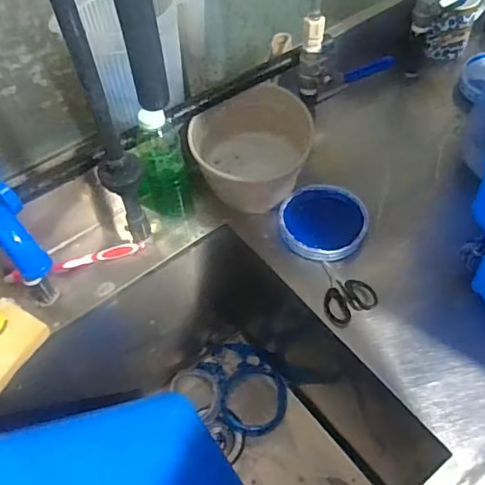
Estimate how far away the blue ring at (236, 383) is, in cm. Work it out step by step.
Endpoints: (252, 364), (252, 438)
Real size: about 13.8 cm
Size in pixels = 438 - 364 = 74 px
Focal length: about 510 px
Distance from the camera = focal length * real size / size in pixels = 510 * 13.8 / 74 = 95.1 cm
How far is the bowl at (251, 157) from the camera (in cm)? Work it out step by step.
Endpoints: (201, 175), (313, 120)
Real size: about 17.9 cm
Size in pixels = sqrt((313 - 201)^2 + (175 - 120)^2) = 125 px
Distance from the camera = focal length * real size / size in pixels = 510 * 17.9 / 125 = 73.0 cm
